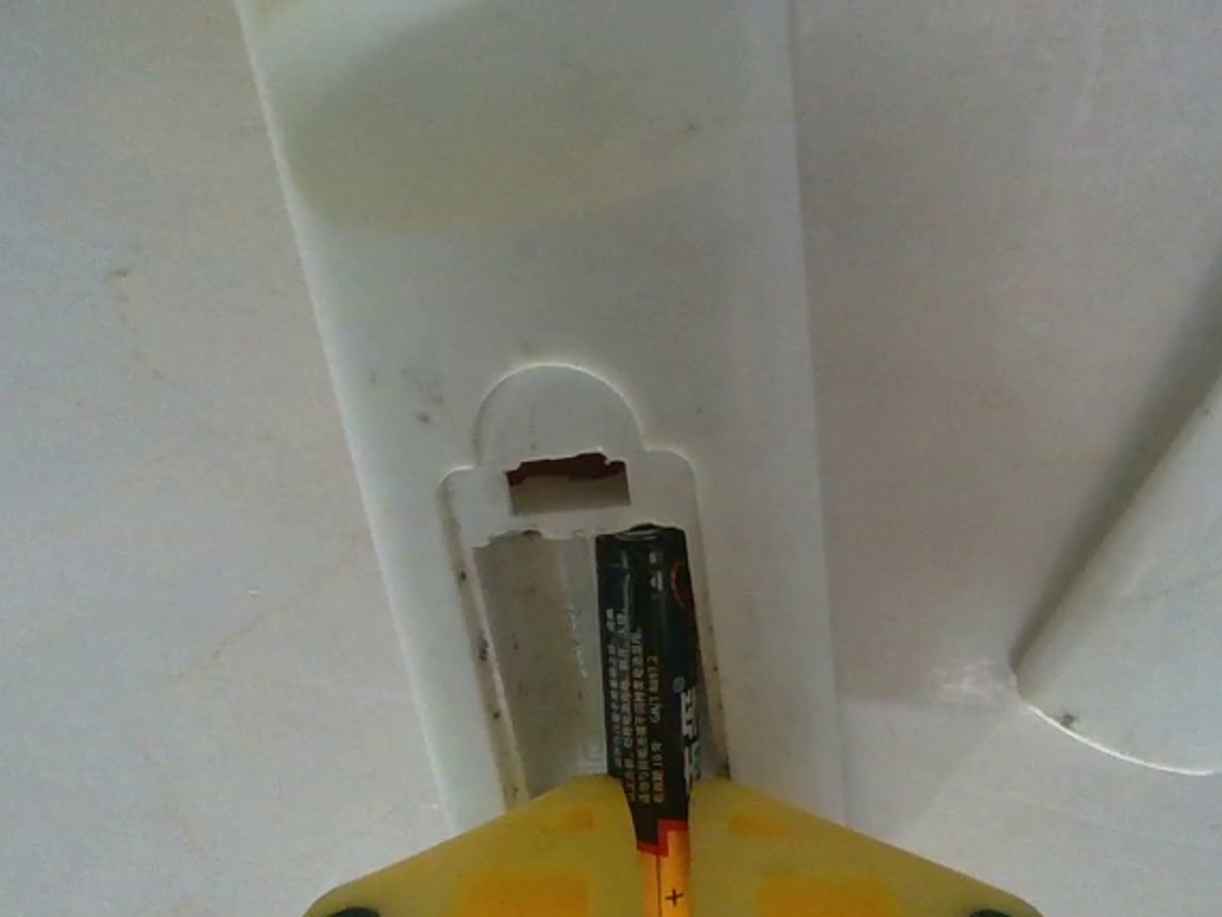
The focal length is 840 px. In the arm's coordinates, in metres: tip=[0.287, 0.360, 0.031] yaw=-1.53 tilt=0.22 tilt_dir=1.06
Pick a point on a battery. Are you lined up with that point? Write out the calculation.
Battery: at (650, 631)
Spot straight below the gripper: (703, 711)
Error right in the picture ≈ -0.002 m
Error up in the picture ≈ 0.025 m
Picture right, in the arm's axes = (cos(yaw), sin(yaw)) = (cos(-1.53), sin(-1.53)) = (0.041, -0.999)
Picture up, in the arm's axes = (-sin(yaw), cos(yaw)) = (0.999, 0.041)
Move = error right * picture right + error up * picture up = -0.002 * (0.041, -0.999) + 0.025 * (0.999, 0.041) = (0.025, 0.003) m
Target = tip + move = (0.287, 0.360) + (0.025, 0.003) = (0.312, 0.363) m
Length of the move = sqrt(0.025^2 + 0.003^2) = 0.025 m
Lined up (within 0.02 m)? 0.025 >= 0.02, so no
